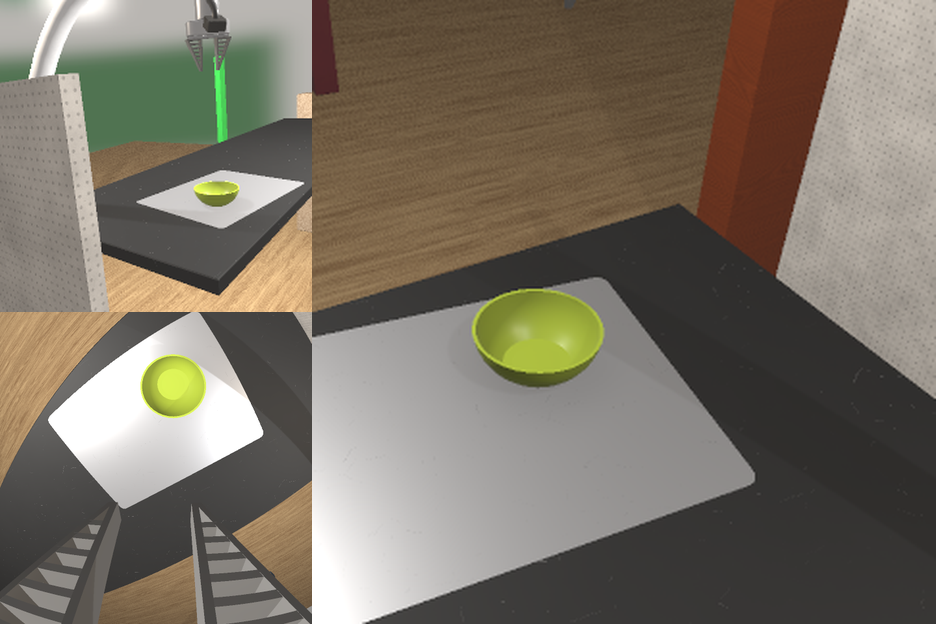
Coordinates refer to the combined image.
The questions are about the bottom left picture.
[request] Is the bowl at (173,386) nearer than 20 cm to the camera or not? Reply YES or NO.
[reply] NO
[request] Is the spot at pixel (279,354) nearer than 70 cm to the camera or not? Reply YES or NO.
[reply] YES
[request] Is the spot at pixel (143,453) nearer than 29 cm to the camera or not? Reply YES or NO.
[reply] NO
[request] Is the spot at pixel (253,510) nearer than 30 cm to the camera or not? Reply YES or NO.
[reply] NO
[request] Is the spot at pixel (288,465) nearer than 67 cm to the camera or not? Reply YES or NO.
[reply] YES
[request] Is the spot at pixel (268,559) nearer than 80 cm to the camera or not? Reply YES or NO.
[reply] NO
